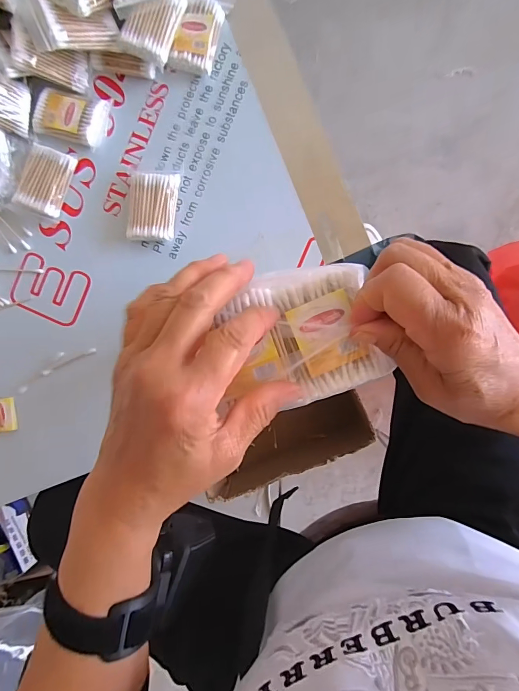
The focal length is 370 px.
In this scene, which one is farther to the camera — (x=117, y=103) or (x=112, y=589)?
(x=117, y=103)

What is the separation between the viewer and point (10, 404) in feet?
1.49

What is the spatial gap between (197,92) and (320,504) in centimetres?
83.7

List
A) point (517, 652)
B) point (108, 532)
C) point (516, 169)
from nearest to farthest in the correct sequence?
point (517, 652) < point (108, 532) < point (516, 169)

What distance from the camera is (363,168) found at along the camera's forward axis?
32.71 inches

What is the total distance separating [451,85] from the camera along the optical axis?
836 mm

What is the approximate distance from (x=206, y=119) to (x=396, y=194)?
555 millimetres

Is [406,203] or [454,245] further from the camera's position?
[406,203]

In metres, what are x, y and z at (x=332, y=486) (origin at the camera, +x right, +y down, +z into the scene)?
(0.171, 0.331, 0.882)

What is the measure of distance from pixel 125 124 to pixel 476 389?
0.47 m

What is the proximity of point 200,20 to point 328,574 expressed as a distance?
0.57 metres

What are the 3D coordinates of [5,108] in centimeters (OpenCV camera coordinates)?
(-28.7, -26.8, 41.3)

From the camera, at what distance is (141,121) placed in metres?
0.44

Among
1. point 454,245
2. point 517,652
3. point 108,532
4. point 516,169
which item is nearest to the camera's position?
point 517,652

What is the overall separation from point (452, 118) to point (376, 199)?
250 millimetres

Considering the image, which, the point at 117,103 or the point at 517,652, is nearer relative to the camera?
the point at 517,652

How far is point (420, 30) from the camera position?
84.4 cm

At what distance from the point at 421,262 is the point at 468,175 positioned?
2.728 feet

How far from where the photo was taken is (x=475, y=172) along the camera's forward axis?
2.758ft

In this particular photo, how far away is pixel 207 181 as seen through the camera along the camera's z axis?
1.432 ft

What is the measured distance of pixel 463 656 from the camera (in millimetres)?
164

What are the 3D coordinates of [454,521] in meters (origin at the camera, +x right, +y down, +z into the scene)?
(0.176, 0.159, 0.340)

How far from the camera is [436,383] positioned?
0.20 m
